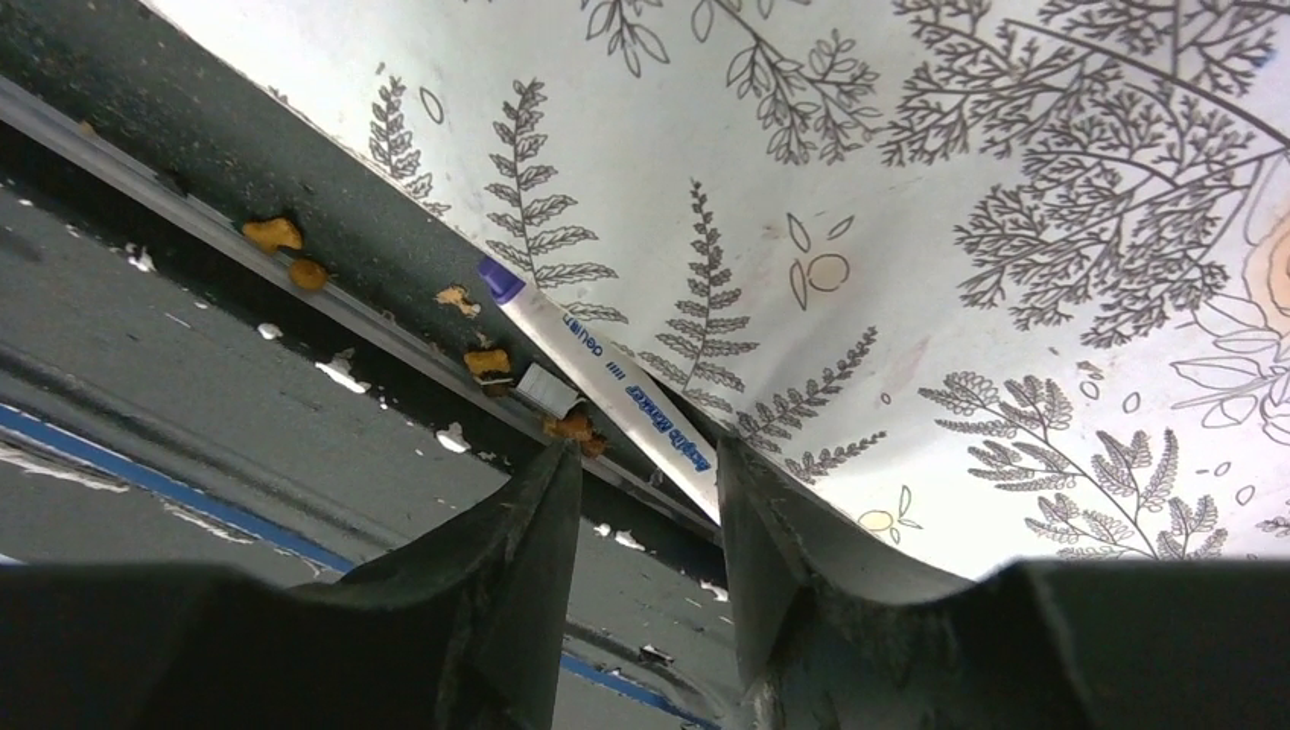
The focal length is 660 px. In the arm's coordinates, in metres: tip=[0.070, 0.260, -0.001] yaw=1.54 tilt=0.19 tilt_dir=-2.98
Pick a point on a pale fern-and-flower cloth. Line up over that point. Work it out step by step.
Pale fern-and-flower cloth: pixel (907, 213)
Where the gripper would land: (647, 451)
Offset right in the picture ≈ 0.042 m
Offset up in the picture ≈ 0.061 m
Picture right, in the arm's axes = (cos(yaw), sin(yaw)) = (cos(1.54), sin(1.54)) = (0.031, 1.000)
Picture up, in the arm's axes = (-sin(yaw), cos(yaw)) = (-1.000, 0.031)
Move = offset right * picture right + offset up * picture up = 0.042 * (0.031, 1.000) + 0.061 * (-1.000, 0.031) = (-0.060, 0.044) m
Target = tip + move = (0.070, 0.260) + (-0.060, 0.044) = (0.010, 0.304) m
Distance to move = sqrt((-0.060)^2 + 0.044^2) = 0.074 m
Lined up already (within 0.02 m)? 0.074 >= 0.02, so no
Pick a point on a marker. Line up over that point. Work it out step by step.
Marker: pixel (610, 379)
Where the gripper would land: (647, 451)
Offset right in the picture ≈ -0.008 m
Offset up in the picture ≈ 0.021 m
Picture right, in the arm's axes = (cos(yaw), sin(yaw)) = (cos(1.54), sin(1.54)) = (0.031, 1.000)
Picture up, in the arm's axes = (-sin(yaw), cos(yaw)) = (-1.000, 0.031)
Move = offset right * picture right + offset up * picture up = -0.008 * (0.031, 1.000) + 0.021 * (-1.000, 0.031) = (-0.021, -0.007) m
Target = tip + move = (0.070, 0.260) + (-0.021, -0.007) = (0.049, 0.253) m
Distance to move = sqrt((-0.021)^2 + (-0.007)^2) = 0.022 m
Lined up already (within 0.02 m)? 0.022 >= 0.02, so no
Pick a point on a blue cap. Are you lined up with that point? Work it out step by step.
Blue cap: pixel (504, 282)
Where the gripper would land: (647, 451)
Offset right in the picture ≈ -0.026 m
Offset up in the picture ≈ 0.044 m
Picture right, in the arm's axes = (cos(yaw), sin(yaw)) = (cos(1.54), sin(1.54)) = (0.031, 1.000)
Picture up, in the arm's axes = (-sin(yaw), cos(yaw)) = (-1.000, 0.031)
Move = offset right * picture right + offset up * picture up = -0.026 * (0.031, 1.000) + 0.044 * (-1.000, 0.031) = (-0.045, -0.025) m
Target = tip + move = (0.070, 0.260) + (-0.045, -0.025) = (0.025, 0.235) m
Distance to move = sqrt((-0.045)^2 + (-0.025)^2) = 0.051 m
Lined up (within 0.02 m)? 0.051 >= 0.02, so no
